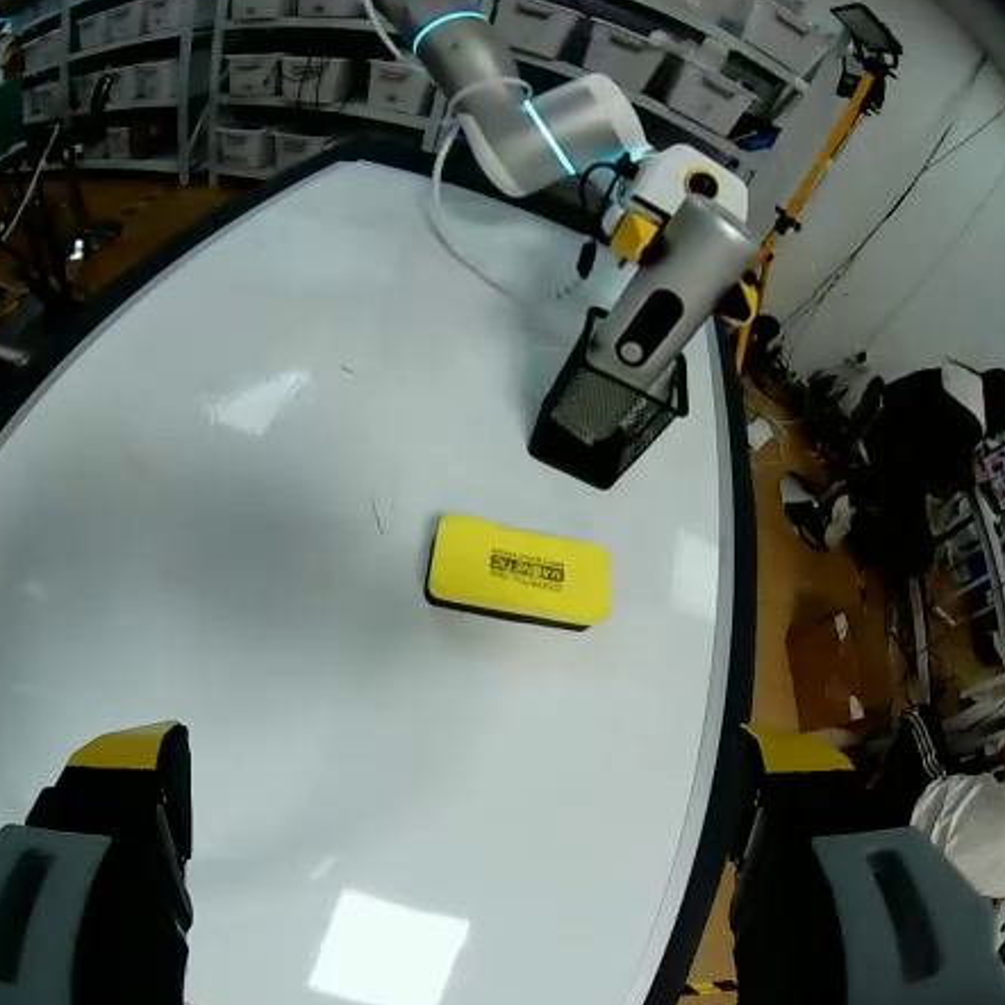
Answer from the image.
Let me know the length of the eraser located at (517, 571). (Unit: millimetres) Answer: It comes to about 109mm.
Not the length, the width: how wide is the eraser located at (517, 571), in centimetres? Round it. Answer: Something like 5cm.
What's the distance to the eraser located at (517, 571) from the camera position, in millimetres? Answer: Looks like 275mm.
